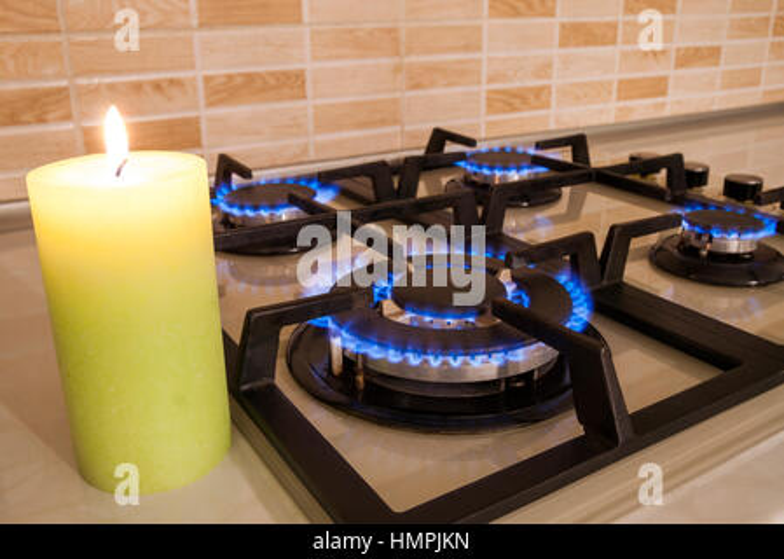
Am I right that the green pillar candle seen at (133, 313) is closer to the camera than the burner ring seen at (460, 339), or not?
Yes
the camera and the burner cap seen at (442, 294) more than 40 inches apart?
No
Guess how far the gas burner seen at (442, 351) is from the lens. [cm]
Roughly 51.9 centimetres from the viewpoint.
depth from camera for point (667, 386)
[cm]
It's roughly 55.3 centimetres from the lens.
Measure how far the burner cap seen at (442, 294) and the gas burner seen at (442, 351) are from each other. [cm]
Somewhere around 4.8 centimetres.
